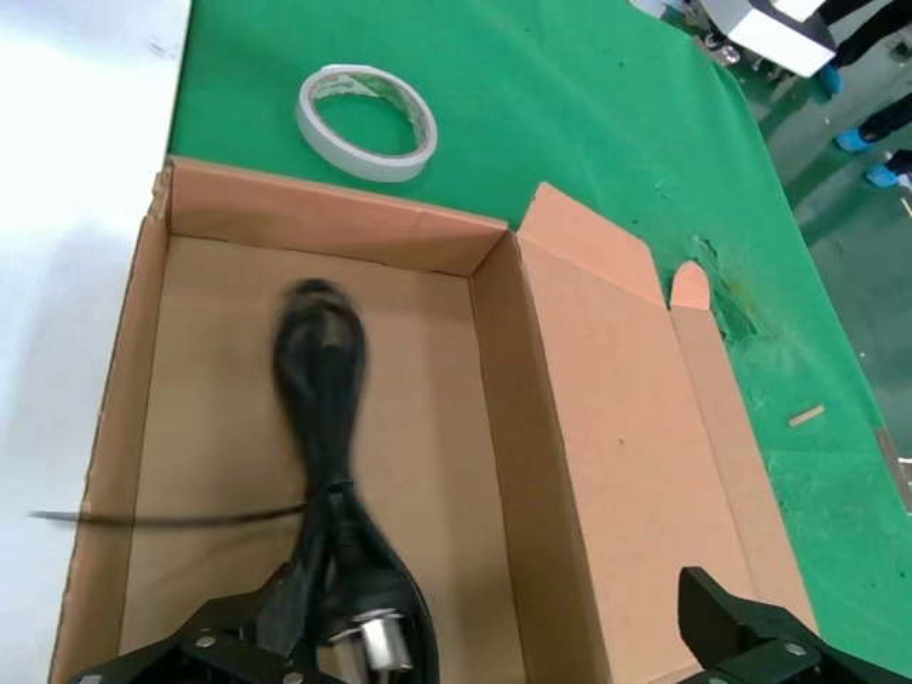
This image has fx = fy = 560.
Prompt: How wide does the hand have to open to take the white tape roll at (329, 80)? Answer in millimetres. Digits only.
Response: 89

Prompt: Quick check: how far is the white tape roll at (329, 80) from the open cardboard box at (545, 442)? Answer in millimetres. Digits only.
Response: 269

